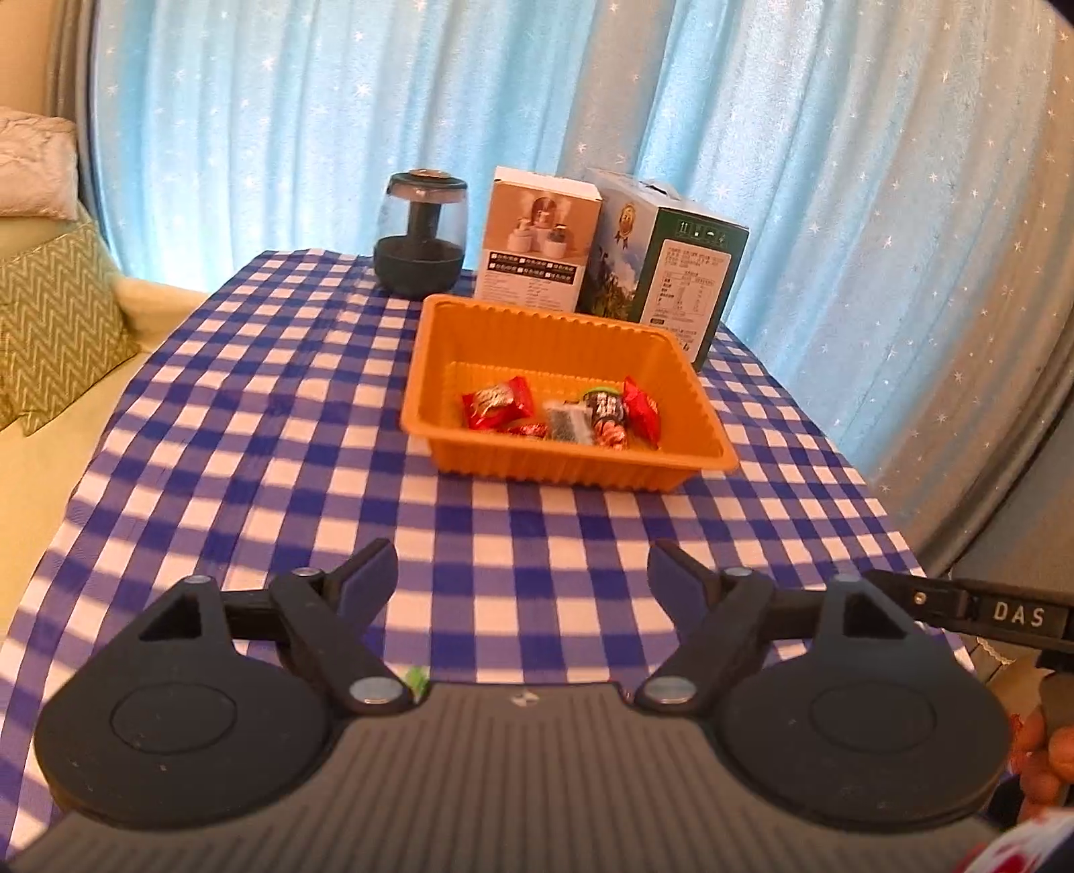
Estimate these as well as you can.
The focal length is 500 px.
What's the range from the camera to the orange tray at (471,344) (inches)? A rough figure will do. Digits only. 20
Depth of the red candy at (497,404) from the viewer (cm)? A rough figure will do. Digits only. 44
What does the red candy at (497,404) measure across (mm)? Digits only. 37
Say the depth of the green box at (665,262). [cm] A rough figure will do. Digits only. 53
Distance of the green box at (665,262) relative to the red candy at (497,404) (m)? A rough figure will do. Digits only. 0.26
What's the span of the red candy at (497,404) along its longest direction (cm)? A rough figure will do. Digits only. 6
